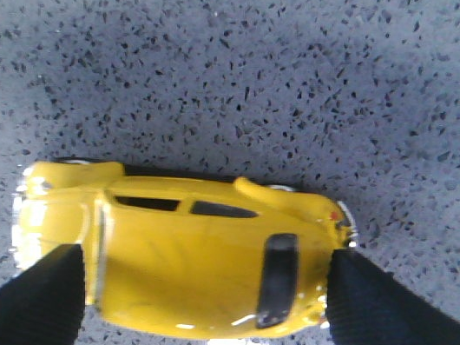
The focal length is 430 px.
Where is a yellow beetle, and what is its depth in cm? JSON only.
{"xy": [193, 257], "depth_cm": 11.0}
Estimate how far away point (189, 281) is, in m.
0.111
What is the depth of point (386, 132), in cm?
13.6
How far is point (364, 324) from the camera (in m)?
0.095
